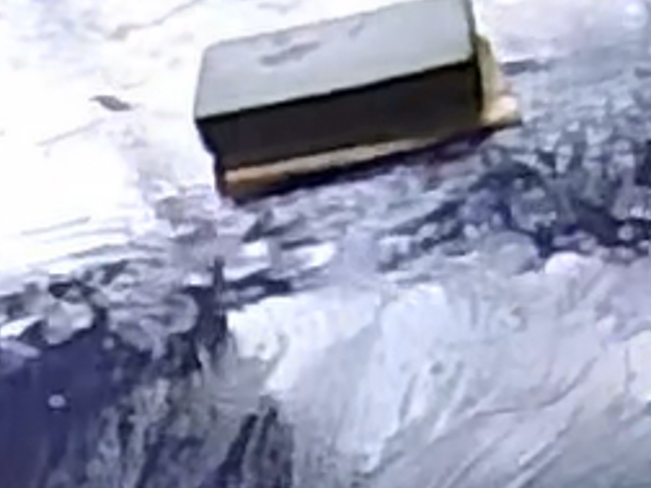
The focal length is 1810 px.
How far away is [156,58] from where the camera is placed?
1.02 meters

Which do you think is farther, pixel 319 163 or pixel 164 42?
pixel 164 42

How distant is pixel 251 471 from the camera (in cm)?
69.9

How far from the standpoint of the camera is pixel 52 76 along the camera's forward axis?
1030mm

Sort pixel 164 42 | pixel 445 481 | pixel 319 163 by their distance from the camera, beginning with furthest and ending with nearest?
pixel 164 42 → pixel 319 163 → pixel 445 481

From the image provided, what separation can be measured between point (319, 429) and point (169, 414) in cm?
7.3

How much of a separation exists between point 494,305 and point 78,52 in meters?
0.39

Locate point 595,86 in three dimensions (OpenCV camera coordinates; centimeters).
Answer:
(13.1, -7.6, 87.0)

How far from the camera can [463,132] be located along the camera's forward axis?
0.86 metres

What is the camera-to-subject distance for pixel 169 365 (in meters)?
0.78

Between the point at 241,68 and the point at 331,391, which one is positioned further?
the point at 241,68

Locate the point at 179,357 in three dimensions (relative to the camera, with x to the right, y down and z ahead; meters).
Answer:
(-0.062, 0.049, 0.778)

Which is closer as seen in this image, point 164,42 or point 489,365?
point 489,365

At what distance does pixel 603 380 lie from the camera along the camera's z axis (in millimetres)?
687

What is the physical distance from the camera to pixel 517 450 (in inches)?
26.34

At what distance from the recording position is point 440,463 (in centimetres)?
67.4

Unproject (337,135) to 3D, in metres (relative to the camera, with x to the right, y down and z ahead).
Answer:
(0.006, -0.052, 0.877)

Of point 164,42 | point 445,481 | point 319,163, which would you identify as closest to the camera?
point 445,481

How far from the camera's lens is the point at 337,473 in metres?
0.69

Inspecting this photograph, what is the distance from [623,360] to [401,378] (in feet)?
0.29

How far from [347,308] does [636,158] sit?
0.492 feet

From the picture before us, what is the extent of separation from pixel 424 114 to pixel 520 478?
0.26 metres

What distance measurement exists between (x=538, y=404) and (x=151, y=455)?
158 millimetres
